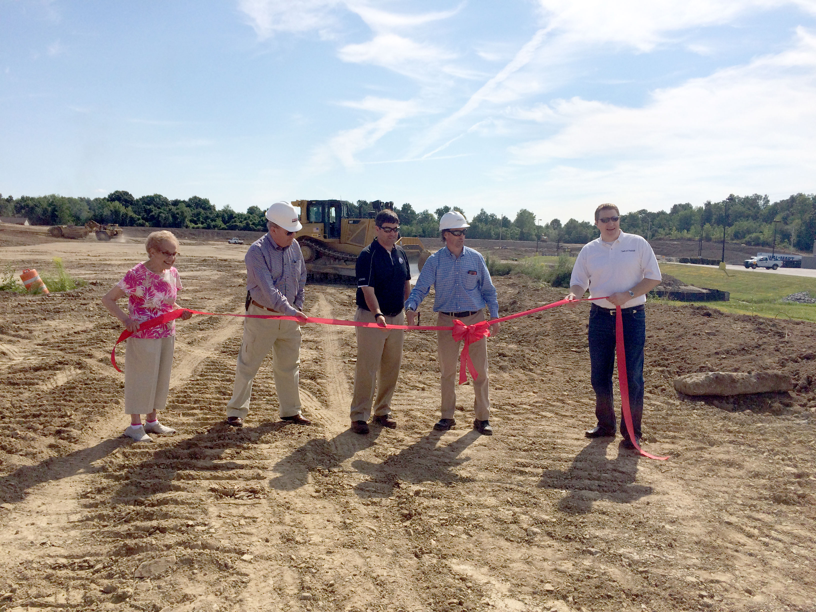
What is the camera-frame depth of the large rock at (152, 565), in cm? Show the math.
Edges: (134, 572), (175, 561)
Real span across the line of sight ≈ 22.0 cm
Span in pixels = √((175 − 134)² + (572 − 561)²) = 42 px
Focal length ≈ 580 px
Distance = focal length × real span ÷ span in pixels = 580 × 22.0 ÷ 42 = 303.8 cm
